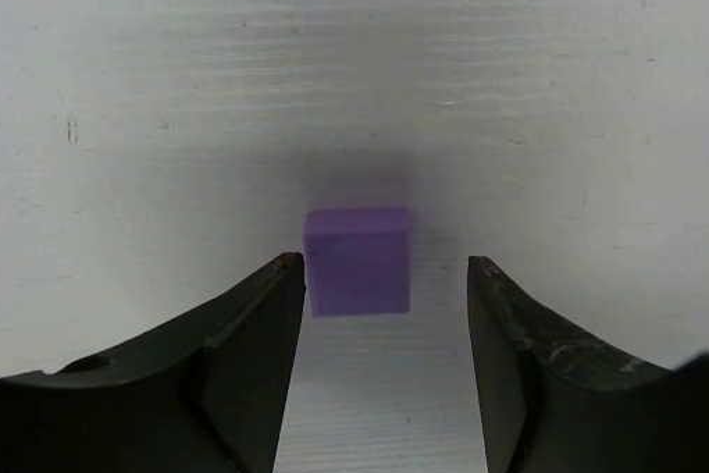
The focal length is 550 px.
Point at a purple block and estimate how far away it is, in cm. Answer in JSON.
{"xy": [355, 248], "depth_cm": 15.6}
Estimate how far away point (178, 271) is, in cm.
17.1
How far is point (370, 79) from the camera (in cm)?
14.8
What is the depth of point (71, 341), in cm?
18.1
